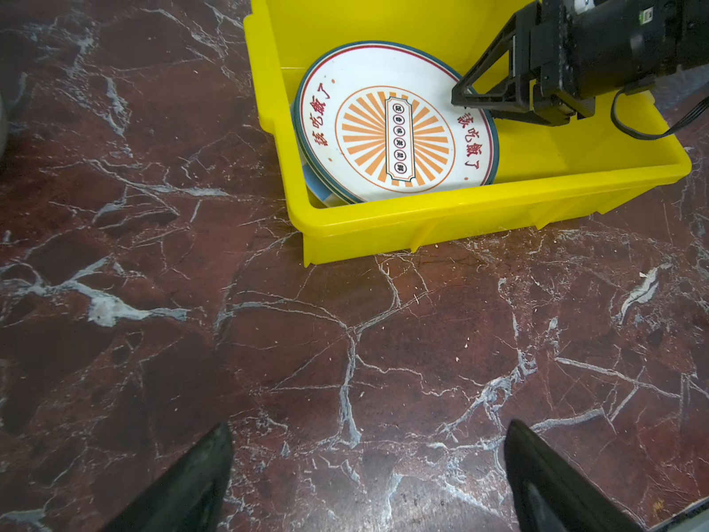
**Question:** From where the camera sits, does the spot at pixel (62, 51) lie nearer than the spot at pixel (690, 212)?
(A) No
(B) Yes
**Answer:** (B)

**Question:** How much larger is the depth of the spot at pixel (295, 72) than that of the spot at pixel (582, 420)?
(A) 5 inches
(B) 3 inches
(C) 1 inch
(D) 9 inches
**Answer:** (B)

**Question:** Please estimate how far the spot at pixel (690, 212) lies from the spot at pixel (582, 420).
(A) 8 inches
(B) 14 inches
**Answer:** (B)

**Question:** dist the spot at pixel (414, 286) to the spot at pixel (295, 72)?
(A) 20 inches
(B) 5 inches
(C) 10 inches
(D) 3 inches
**Answer:** (C)

